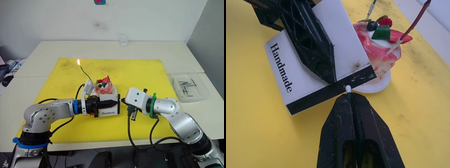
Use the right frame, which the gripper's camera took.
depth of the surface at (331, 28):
0.111 m
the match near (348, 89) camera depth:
0.101 m
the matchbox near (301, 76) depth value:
0.118 m
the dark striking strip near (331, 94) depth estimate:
0.110 m
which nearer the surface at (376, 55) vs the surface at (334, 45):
The surface at (334, 45)
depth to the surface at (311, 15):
0.111 m
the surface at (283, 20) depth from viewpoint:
0.115 m
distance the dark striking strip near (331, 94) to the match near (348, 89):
0.017 m
